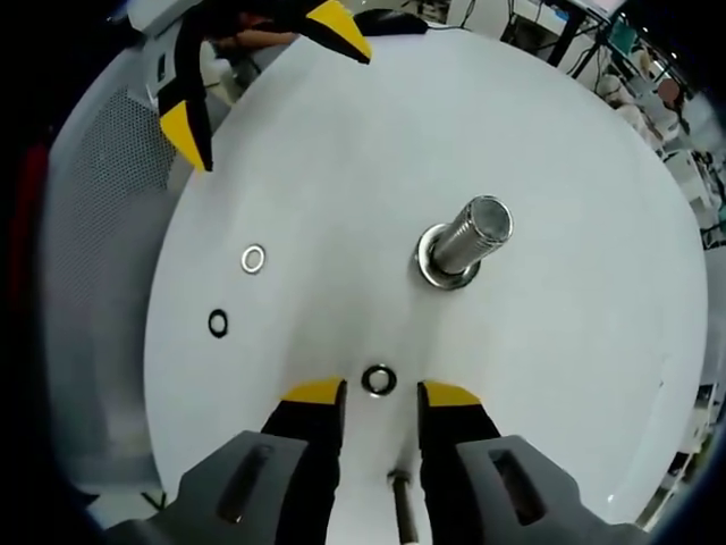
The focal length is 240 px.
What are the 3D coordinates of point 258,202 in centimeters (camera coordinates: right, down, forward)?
(-7.8, -5.2, 14.8)

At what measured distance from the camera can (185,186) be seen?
0.513 feet

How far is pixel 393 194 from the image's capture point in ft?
0.48

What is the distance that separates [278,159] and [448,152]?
0.12 metres

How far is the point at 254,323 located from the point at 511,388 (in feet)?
0.54

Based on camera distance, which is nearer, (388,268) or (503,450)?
(503,450)

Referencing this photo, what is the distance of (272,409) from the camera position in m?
0.12

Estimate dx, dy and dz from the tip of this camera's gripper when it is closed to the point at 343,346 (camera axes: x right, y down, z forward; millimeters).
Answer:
(-19, -24, 5)

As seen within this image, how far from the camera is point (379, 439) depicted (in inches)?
4.73

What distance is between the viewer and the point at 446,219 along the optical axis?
0.464 ft

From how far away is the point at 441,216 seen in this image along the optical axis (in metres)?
0.14

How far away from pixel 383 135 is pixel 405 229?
77mm

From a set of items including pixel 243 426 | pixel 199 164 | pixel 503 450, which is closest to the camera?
pixel 503 450

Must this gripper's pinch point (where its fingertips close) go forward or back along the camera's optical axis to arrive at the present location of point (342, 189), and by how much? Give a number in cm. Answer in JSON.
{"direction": "forward", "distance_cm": 2.1}

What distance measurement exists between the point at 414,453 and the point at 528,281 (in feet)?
0.43

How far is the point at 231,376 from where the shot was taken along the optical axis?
12.8cm

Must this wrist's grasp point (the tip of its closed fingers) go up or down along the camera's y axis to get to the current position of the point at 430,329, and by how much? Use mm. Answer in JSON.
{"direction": "up", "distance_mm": 33}

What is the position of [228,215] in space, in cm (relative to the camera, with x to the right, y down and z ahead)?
(-10.2, -4.5, 14.7)

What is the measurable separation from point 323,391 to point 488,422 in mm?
64

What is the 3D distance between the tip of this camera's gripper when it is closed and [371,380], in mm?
6

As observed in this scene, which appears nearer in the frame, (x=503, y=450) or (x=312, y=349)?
(x=503, y=450)

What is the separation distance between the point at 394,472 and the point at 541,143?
286mm

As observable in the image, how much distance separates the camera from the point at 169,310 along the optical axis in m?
0.14

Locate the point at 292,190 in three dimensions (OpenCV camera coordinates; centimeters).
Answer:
(-5.3, -5.9, 14.8)

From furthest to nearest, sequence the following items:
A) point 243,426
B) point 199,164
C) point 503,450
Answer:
point 243,426, point 199,164, point 503,450

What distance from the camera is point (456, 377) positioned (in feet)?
0.41

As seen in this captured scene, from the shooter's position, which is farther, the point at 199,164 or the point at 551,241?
the point at 551,241
